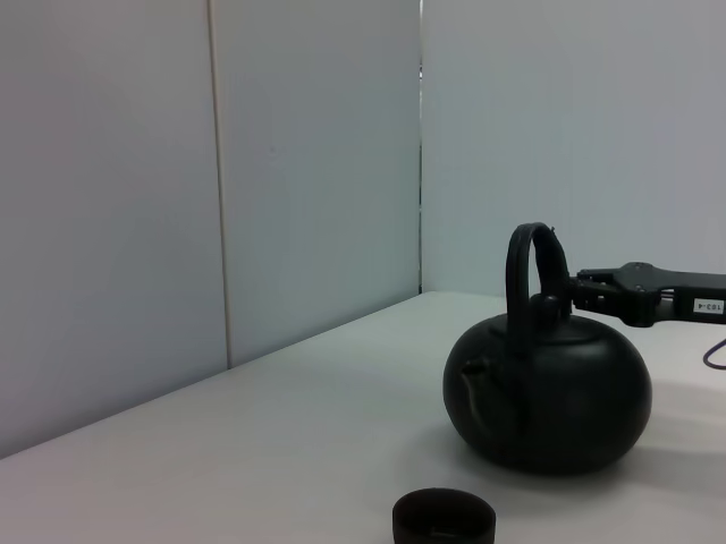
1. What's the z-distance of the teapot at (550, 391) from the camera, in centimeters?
40.3cm
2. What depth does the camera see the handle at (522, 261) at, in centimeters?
42.6cm
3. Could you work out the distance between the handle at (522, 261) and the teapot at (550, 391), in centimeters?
8.0cm
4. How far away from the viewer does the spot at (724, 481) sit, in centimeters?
42.9cm
